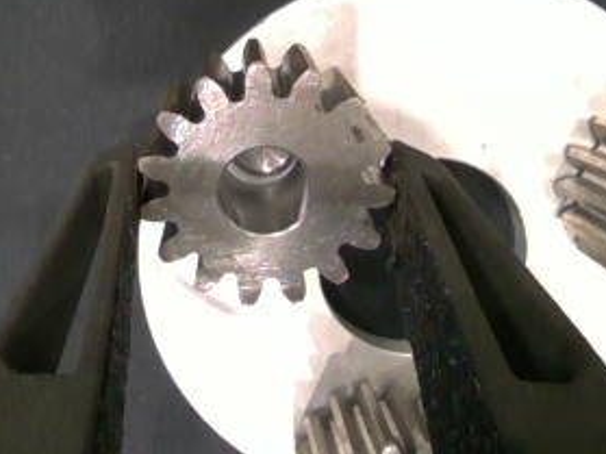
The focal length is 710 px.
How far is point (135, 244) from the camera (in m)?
0.106
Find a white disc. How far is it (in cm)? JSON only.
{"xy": [485, 57], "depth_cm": 15.6}
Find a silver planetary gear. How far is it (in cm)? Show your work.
Pixel: (316, 161)
Edge pixels: (193, 253), (357, 96)
Apparent size = √((357 − 193)² + (253 − 96)²) = 227 px
Real size ≈ 3.7 cm
Depth = focal length × real size ÷ apparent size = 710 × 3.7 ÷ 227 = 11.6 cm
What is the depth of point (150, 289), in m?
0.172
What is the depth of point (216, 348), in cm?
17.7
